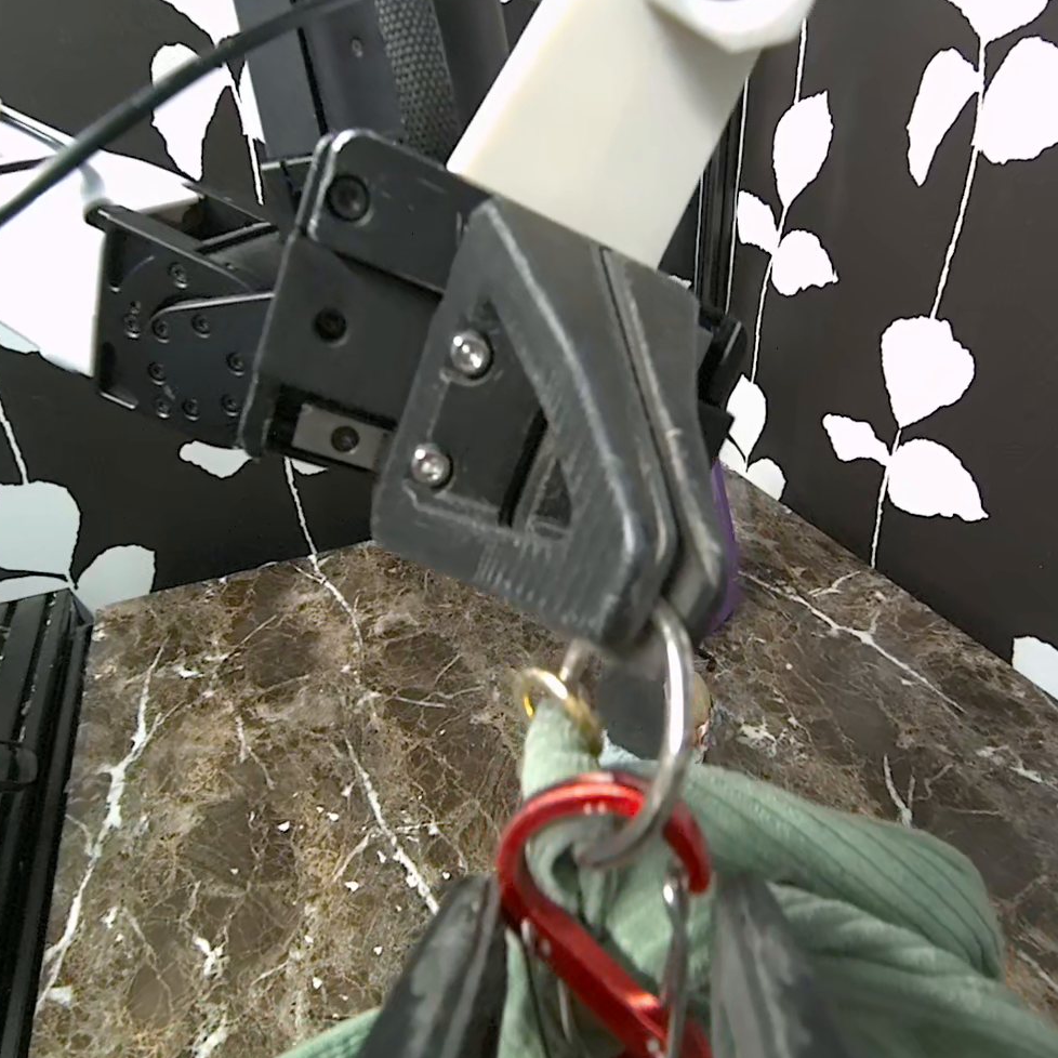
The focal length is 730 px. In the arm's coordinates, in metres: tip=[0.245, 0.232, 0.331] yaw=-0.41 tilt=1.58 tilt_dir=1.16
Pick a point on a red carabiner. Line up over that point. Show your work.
Red carabiner: pixel (560, 944)
Where the gripper would land: (603, 899)
Error right in the image ≈ -0.005 m
Error up in the image ≈ -0.012 m
Image right, in the arm's axes = (cos(yaw), sin(yaw)) = (cos(-0.41), sin(-0.41)) = (0.917, -0.399)
Image up, in the arm's axes = (-sin(yaw), cos(yaw)) = (0.399, 0.917)
Move = error right × image right + error up × image up = -0.005 × (0.917, -0.399) + (-0.012) × (0.399, 0.917) = (-0.009, -0.009) m
Target = tip + move = (0.245, 0.232) + (-0.009, -0.009) = (0.236, 0.223) m
Length of the move = √((-0.009)² + (-0.009)²) = 0.013 m
Lined up before the move (within 0.02 m)? 0.013 < 0.02, so yes
